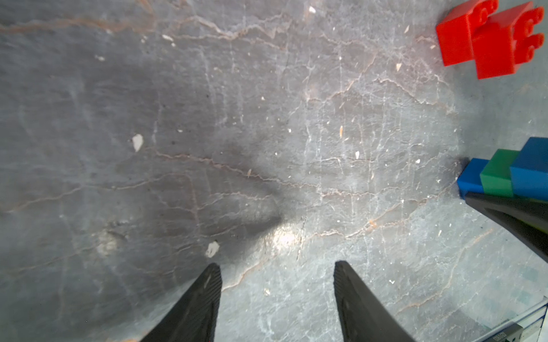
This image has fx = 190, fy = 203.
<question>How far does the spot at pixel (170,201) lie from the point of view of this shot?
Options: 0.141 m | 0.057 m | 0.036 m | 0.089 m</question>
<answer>0.089 m</answer>
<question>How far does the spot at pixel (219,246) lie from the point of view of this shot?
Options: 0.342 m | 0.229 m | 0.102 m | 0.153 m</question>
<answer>0.102 m</answer>
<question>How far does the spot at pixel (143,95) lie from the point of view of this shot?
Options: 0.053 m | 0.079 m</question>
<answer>0.079 m</answer>
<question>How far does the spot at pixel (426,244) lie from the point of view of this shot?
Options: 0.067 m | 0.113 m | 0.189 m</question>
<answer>0.189 m</answer>
